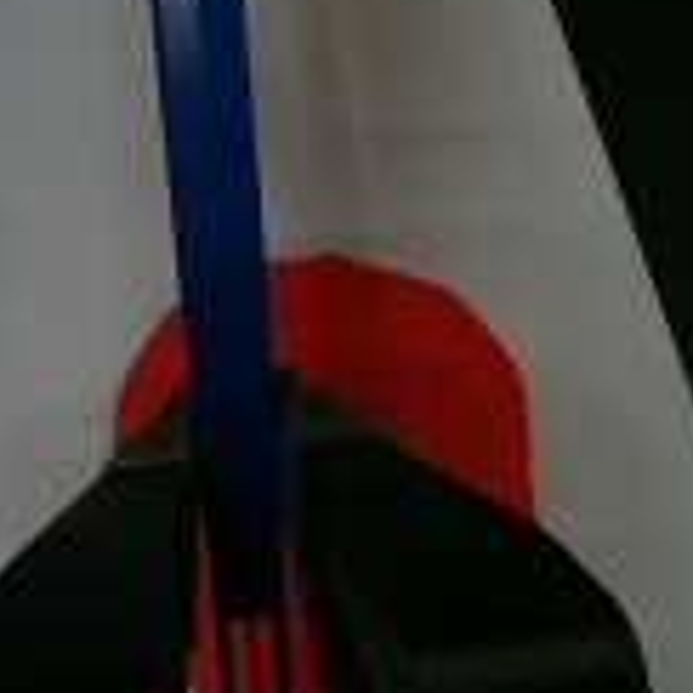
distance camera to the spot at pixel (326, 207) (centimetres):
31.3
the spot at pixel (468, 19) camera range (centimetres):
36.3
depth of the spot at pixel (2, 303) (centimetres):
27.6
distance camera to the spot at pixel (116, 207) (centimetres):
29.9
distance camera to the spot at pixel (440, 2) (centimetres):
36.5
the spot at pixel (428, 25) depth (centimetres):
35.9
